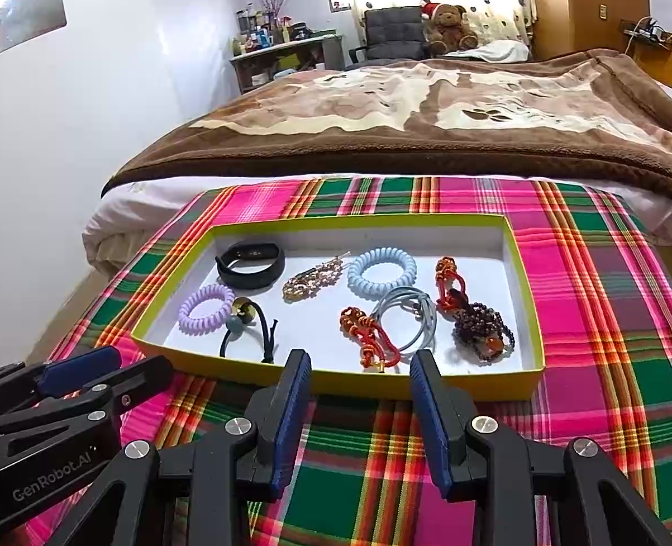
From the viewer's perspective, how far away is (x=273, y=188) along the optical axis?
1.423 feet

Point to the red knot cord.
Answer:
(369,333)

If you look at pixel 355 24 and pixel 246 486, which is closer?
pixel 246 486

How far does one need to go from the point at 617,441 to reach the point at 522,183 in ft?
0.981

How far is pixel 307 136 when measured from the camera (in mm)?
751

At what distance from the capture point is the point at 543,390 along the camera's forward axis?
6.64 inches

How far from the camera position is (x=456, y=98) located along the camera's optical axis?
90.4 cm

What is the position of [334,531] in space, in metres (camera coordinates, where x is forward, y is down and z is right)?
(0.137, 0.129, -0.003)

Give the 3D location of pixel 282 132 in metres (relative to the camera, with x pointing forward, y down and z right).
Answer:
(0.780, -0.340, -0.133)

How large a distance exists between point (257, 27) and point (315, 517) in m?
2.826

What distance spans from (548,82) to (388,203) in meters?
1.221

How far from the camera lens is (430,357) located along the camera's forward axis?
0.108m

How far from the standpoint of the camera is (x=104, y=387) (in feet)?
0.364

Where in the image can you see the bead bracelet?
[484,327]

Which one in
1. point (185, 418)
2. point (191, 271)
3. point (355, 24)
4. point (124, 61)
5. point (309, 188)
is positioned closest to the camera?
point (185, 418)

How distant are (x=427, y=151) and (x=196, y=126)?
2.227ft

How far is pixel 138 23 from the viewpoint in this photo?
4.050 ft

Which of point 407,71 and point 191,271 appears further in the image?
point 407,71

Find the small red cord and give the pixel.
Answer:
[448,282]

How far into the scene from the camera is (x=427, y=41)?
1.907 metres
